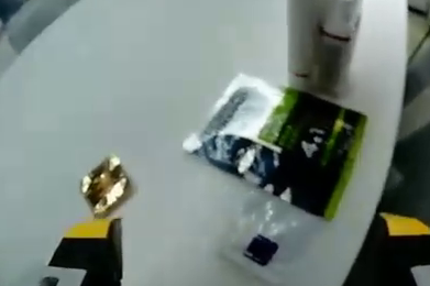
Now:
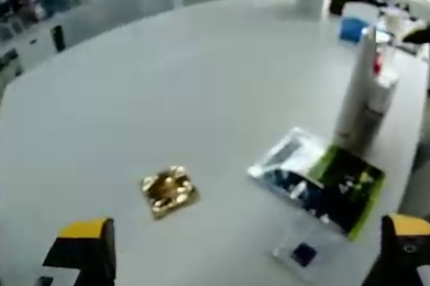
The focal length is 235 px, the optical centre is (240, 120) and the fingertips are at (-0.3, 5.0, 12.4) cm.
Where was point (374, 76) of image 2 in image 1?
out of view
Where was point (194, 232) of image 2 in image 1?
[135, 234]
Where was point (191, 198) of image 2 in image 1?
[127, 192]
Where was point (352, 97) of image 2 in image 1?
[299, 19]
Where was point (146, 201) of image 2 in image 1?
[88, 205]
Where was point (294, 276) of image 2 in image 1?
[255, 280]
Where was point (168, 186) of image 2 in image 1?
[103, 183]
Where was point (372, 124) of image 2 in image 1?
[337, 54]
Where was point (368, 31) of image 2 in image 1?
out of view
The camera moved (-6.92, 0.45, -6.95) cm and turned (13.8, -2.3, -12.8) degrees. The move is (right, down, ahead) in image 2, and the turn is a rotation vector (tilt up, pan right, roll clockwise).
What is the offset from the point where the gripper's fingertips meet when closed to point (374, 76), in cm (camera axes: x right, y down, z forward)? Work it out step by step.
In image 1: out of view, so can't triangulate
Depth by eye ~ 25.9 cm
Right of the camera ~ 17.0 cm
Down from the camera ~ -5.6 cm
From the fingertips = (right, down, depth) - fingertips = (17.0, -5.6, 25.9) - (-0.3, 5.0, 12.4) = (17.3, -10.6, 13.5) cm
Between the fingers? no
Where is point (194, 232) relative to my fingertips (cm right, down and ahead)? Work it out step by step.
In image 1: (135, 234)
Lens distortion: too large to triangulate
Depth by eye ~ 23.4 cm
Right of the camera ~ -5.1 cm
Down from the camera ~ 12.4 cm
From the fingertips = (right, down, depth) - fingertips = (-5.1, 12.4, 23.4) - (-0.3, 5.0, 12.4) = (-4.8, 7.4, 11.0) cm
Between the fingers? no
